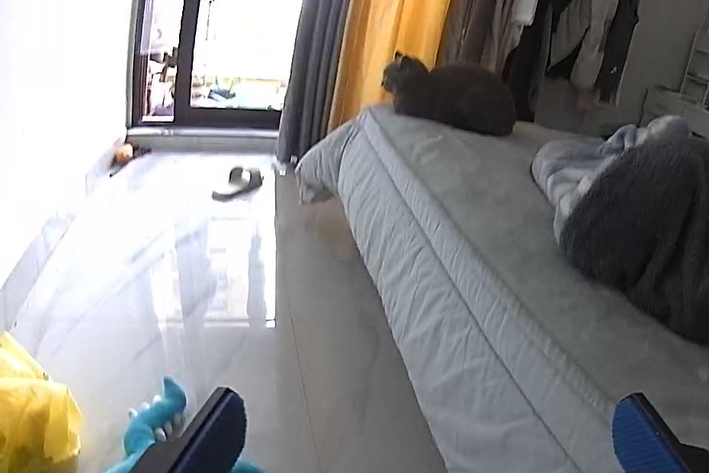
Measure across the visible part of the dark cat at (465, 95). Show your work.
True size: about 33.1 cm
Edge pixels: (383, 77), (515, 106)
Size in pixels = sqrt((515 - 383)^2 + (106 - 77)^2) = 135 px
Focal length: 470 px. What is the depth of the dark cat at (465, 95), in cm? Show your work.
Depth = focal length * true size / size in pixels = 470 * 33.1 / 135 = 115.2 cm
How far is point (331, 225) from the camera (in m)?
1.484
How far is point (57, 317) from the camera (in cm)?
82.4
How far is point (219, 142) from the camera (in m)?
1.889
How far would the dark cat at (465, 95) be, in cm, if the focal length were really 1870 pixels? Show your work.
Depth = focal length * true size / size in pixels = 1870 * 33.1 / 135 = 458.5 cm
